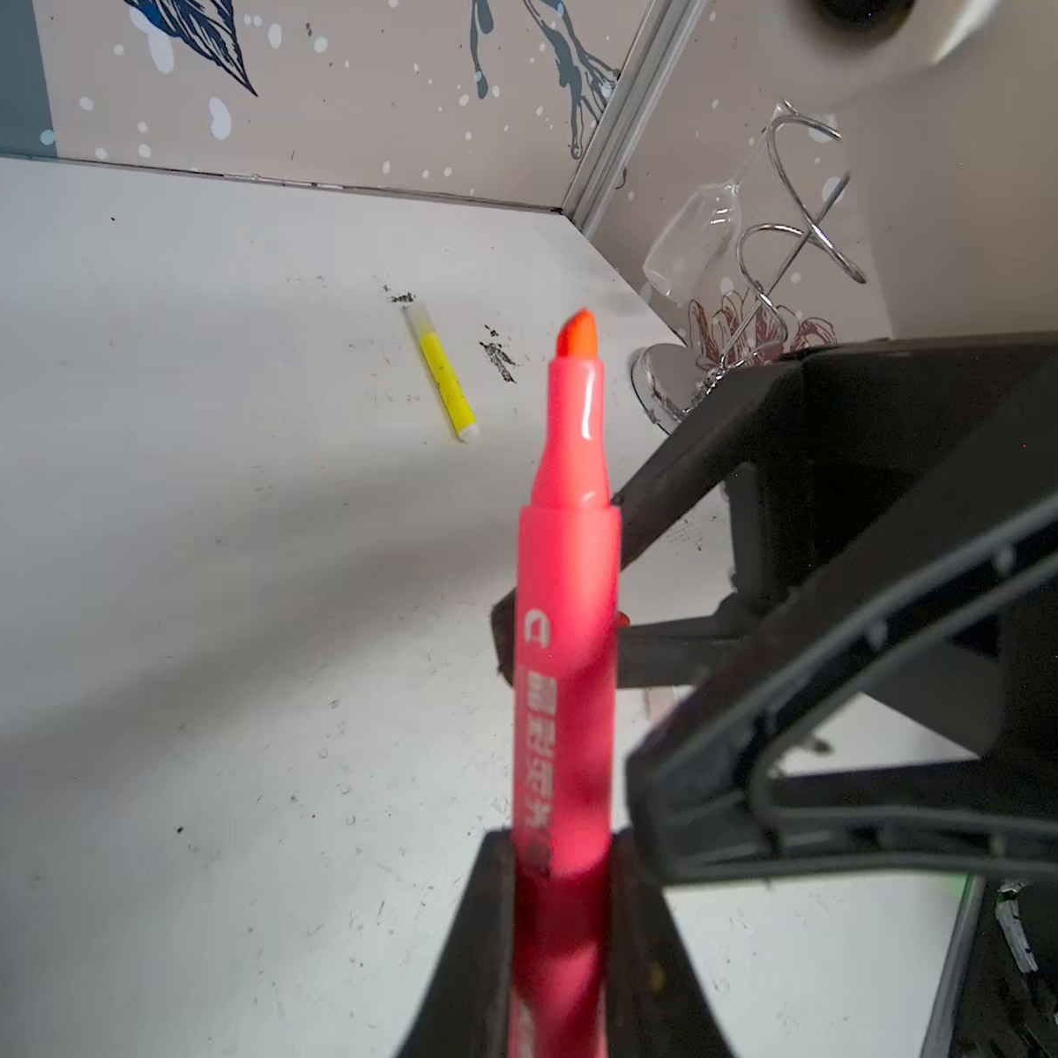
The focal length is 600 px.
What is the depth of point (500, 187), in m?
0.722
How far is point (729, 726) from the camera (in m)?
0.062
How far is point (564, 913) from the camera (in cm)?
8.1
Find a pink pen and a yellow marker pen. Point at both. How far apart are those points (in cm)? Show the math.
Pink pen: pixel (569, 523), depth ~ 7.9 cm
Yellow marker pen: pixel (416, 314), depth ~ 47.9 cm
Gap across the image ~ 19.2 cm
Depth gap = 47.9 - 7.9 = 40.0 cm
Straight-line distance = sqrt(gap across the image**2 + depth gap**2) = sqrt(19.2**2 + 40.0**2) = 44.4 cm
